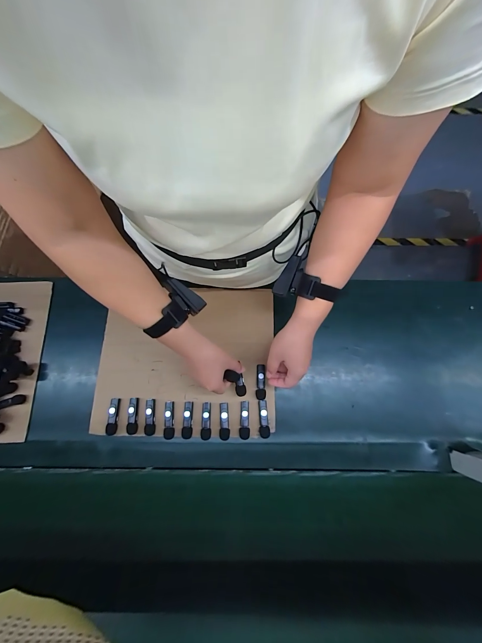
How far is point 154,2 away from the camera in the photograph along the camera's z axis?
0.136 metres

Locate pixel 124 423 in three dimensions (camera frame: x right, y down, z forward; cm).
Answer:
(-22.0, 19.2, 49.6)

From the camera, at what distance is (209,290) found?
0.580 m

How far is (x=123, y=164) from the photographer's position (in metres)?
0.197

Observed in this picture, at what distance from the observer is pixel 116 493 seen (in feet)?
1.627

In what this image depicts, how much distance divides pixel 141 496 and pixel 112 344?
0.295 m

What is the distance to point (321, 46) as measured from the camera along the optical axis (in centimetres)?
14.9

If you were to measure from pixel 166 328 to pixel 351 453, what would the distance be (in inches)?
17.65

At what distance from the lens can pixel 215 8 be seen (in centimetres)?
13.9

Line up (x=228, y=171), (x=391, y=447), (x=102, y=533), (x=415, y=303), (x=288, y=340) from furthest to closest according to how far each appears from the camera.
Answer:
1. (x=415, y=303)
2. (x=391, y=447)
3. (x=102, y=533)
4. (x=288, y=340)
5. (x=228, y=171)

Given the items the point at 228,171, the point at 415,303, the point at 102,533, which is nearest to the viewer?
the point at 228,171

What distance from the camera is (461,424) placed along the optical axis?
53.1 centimetres

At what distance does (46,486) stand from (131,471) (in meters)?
0.173

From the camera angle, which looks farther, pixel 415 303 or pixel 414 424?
pixel 415 303

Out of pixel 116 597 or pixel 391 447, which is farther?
pixel 391 447

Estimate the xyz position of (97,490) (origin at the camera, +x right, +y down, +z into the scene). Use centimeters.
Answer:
(-27.4, 32.1, 50.2)

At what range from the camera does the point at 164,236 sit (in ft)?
1.211

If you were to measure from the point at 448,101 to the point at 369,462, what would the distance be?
56.6 centimetres

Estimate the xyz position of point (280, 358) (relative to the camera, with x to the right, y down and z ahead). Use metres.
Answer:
(0.064, 0.059, 0.417)

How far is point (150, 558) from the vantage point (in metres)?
0.459

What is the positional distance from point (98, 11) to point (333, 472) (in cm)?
66.5

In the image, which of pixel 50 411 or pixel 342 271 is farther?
pixel 50 411

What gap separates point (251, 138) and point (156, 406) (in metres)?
0.462
